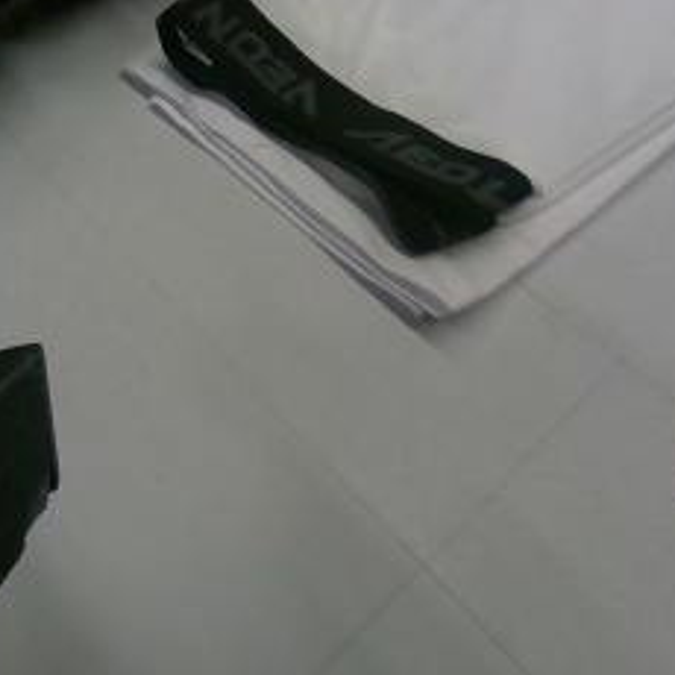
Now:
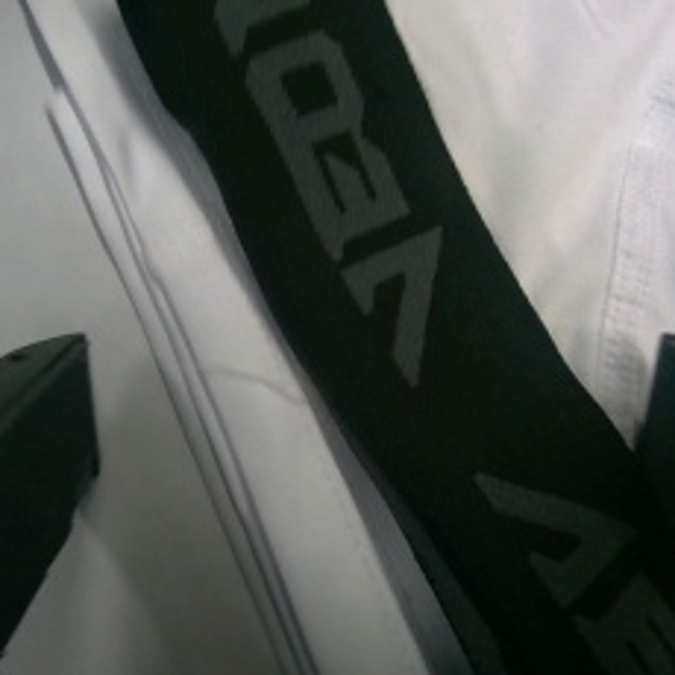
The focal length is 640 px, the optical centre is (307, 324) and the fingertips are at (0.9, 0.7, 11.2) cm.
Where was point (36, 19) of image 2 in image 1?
[136, 75]
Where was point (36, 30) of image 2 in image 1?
[136, 80]
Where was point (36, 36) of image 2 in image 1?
[137, 82]
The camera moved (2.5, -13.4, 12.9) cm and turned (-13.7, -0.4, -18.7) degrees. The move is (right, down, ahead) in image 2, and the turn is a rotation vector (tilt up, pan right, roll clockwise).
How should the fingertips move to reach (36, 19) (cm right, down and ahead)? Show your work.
Match in image 1: (136, 75)
Lens distortion: small
Corrected for the turn = (136, 75) rotated by (13.7, 0.4, 18.7) degrees = (245, -171)
Shift in x = 245 - 36 = 209 px
Pixels from centre = 245 - 307 = -62 px
Depth = (focal length · move right - pixels from centre · move ahead) / shift = (640 · 2.5 - (-62) · 12.9) / 209 = (1600 - (-799.8)) / 209 = 2399.8 / 209 = 11.5 cm
Right of the camera = (x - centre x) · depth / focal length = (36 - 307) · 11.5 / 640 = -4.9 cm
Down from the camera = (y - centre y) · depth / focal length = (19 - 324) · 11.5 / 640 = -5.5 cm
From the fingertips = (right, down, depth) - fingertips = (-4.9, -5.5, 11.5) - (0.9, 0.7, 11.2) = (-5.8, -6.2, 0.3) cm
Between the fingers? no
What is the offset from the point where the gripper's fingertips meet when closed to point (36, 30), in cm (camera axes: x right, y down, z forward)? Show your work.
Match in image 1: (136, 80)
Lens distortion: small
Corrected for the turn = (136, 80) rotated by (13.7, 0.4, 18.7) degrees = (243, -164)
Shift in x = 243 - 36 = 207 px
Pixels from centre = 243 - 307 = -64 px
Depth = (focal length · move right - pixels from centre · move ahead) / shift = (640 · 2.5 - (-64) · 12.9) / 207 = (1600 - (-825.6)) / 207 = 2425.6 / 207 = 11.7 cm
Right of the camera = (x - centre x) · depth / focal length = (36 - 307) · 11.7 / 640 = -5.0 cm
Down from the camera = (y - centre y) · depth / focal length = (30 - 324) · 11.7 / 640 = -5.4 cm
From the fingertips = (right, down, depth) - fingertips = (-5.0, -5.4, 11.7) - (0.9, 0.7, 11.2) = (-5.9, -6.1, 0.5) cm
Between the fingers? no
